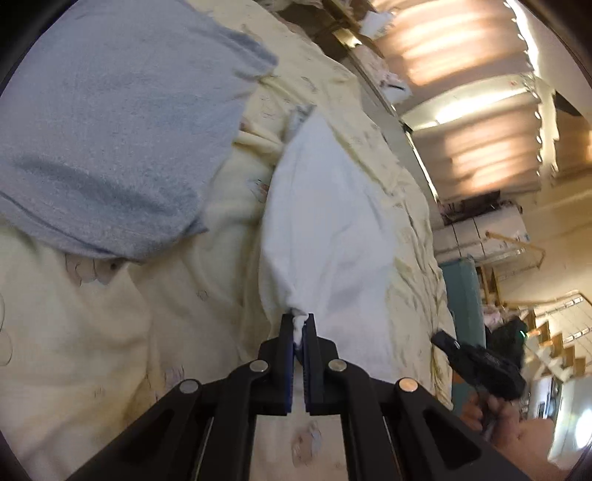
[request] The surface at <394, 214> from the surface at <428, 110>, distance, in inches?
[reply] 60.5
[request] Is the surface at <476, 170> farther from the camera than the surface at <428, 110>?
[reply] Yes
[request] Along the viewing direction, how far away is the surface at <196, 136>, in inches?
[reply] 6.6
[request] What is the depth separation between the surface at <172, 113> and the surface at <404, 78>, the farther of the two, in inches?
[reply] 38.5
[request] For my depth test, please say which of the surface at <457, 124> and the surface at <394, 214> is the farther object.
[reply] surface at <457, 124>
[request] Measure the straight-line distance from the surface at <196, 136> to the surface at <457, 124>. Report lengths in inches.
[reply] 85.3
